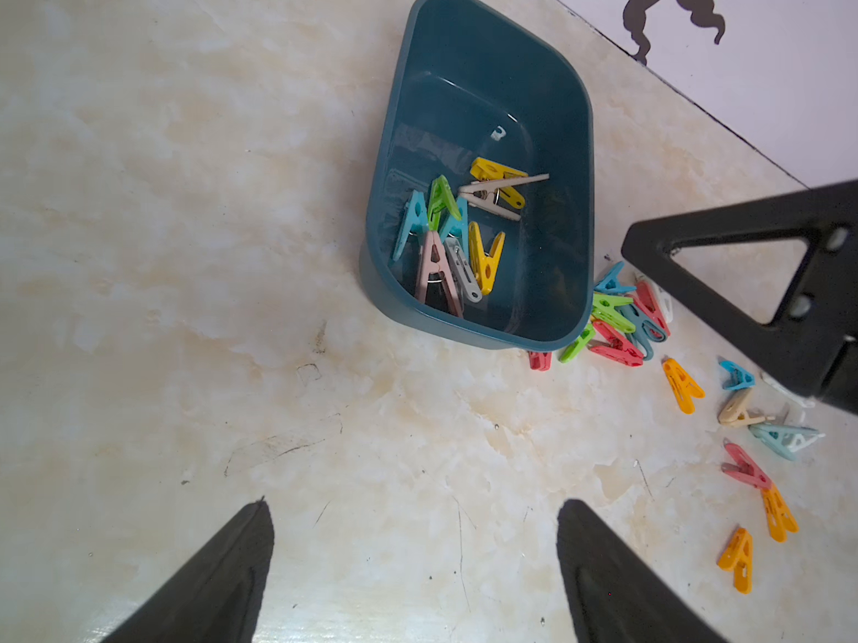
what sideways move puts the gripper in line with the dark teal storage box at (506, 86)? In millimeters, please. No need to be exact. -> It comes to 89 mm to the right.
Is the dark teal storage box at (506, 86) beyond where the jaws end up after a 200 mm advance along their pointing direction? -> yes
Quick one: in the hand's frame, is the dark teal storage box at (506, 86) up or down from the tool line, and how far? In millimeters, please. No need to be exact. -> It's 113 mm up in the gripper's frame.
